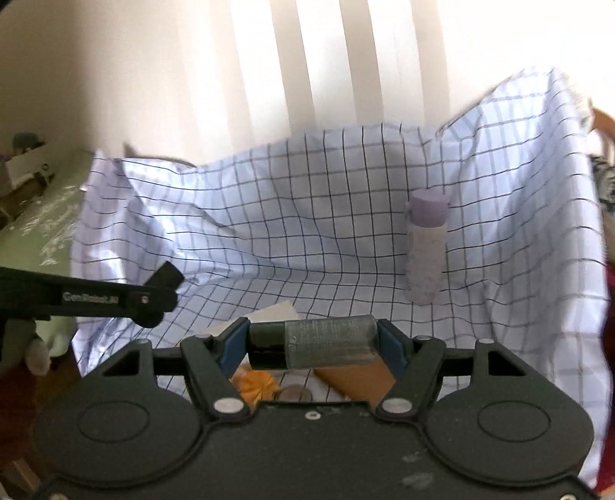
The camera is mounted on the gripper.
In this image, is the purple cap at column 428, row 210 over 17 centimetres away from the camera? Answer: Yes
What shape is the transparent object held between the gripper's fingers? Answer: It is a cylinder lying on its side.
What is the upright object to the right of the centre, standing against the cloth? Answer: A bottle
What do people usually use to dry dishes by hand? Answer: A tea towel
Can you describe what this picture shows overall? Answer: A black gripper holds a clear container sideways in front of a white cloth with a dark grid pattern. The cloth covers the surface and rises up behind it, with a few objects resting on it. A striped wall is visible in the background.
